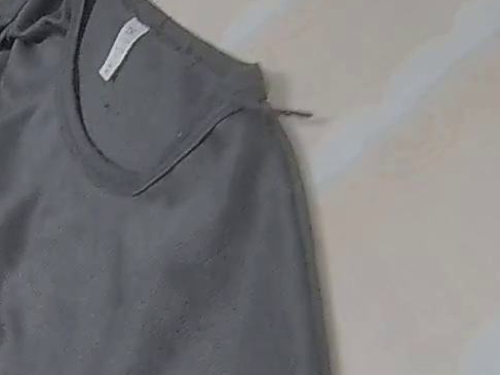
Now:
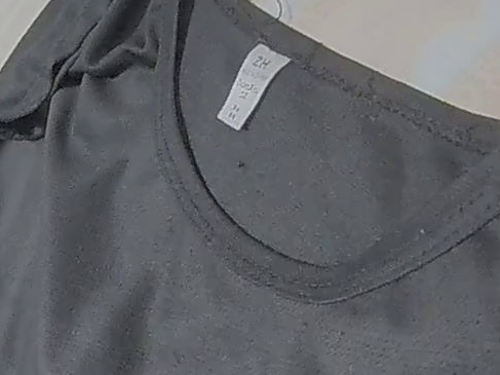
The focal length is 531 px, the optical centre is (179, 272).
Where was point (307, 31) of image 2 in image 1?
[164, 7]
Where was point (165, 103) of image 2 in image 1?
[68, 62]
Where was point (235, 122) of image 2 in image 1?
[107, 75]
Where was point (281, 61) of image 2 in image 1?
[143, 29]
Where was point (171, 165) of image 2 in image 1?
[63, 108]
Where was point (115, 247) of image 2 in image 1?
[17, 169]
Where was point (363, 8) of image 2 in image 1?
out of view
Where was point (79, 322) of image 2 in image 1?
out of view
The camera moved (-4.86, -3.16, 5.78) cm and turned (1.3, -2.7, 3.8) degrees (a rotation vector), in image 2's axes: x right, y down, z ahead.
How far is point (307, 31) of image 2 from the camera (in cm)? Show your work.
Same point in image 1: (164, 7)
Lens distortion: too large to triangulate
Depth ≈ 17.7 cm
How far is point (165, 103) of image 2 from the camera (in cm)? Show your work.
Same point in image 1: (68, 62)
Lens distortion: too large to triangulate
Depth ≈ 21.7 cm
